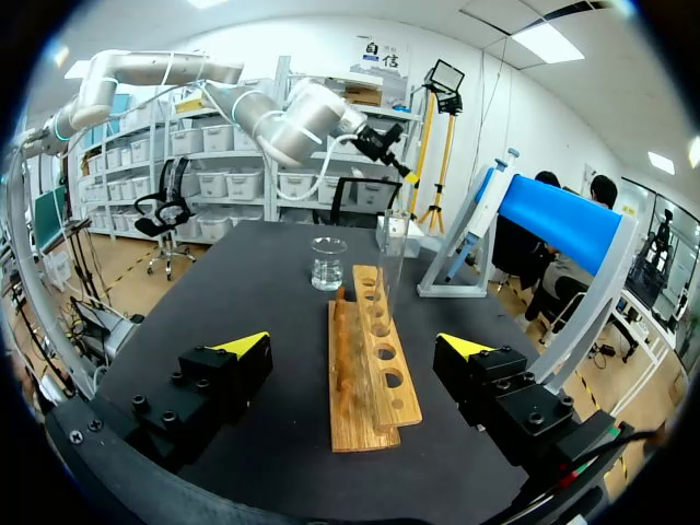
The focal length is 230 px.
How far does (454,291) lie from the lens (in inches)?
17.31

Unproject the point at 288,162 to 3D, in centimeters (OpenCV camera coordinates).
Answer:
(-13.3, -18.7, 42.3)

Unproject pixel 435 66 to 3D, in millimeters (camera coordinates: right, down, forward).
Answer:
(567, -1326, 1128)

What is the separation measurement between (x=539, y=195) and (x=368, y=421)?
1.083 ft

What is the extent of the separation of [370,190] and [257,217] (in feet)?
3.455

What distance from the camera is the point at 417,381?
257 mm

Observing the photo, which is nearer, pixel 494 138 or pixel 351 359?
pixel 351 359

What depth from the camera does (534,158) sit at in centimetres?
211.1

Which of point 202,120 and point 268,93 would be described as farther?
point 202,120

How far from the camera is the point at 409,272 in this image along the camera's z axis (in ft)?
1.690

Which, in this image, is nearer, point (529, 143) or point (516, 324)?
point (516, 324)

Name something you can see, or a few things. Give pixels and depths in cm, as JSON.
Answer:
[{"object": "tube", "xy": [391, 256], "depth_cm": 18.4}, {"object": "rack", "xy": [372, 373], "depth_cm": 17.6}]

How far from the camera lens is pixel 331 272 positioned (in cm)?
40.3

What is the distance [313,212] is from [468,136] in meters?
1.855

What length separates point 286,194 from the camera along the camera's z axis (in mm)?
1794

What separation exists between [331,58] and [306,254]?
2.257 m

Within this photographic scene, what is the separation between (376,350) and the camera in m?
0.201

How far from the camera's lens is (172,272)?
1548 mm
